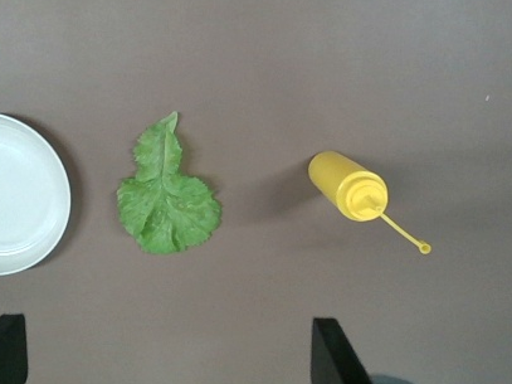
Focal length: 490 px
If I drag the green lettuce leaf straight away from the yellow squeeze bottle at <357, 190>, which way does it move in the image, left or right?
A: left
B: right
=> A
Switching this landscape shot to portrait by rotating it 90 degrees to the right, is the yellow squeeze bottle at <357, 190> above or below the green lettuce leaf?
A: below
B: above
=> A
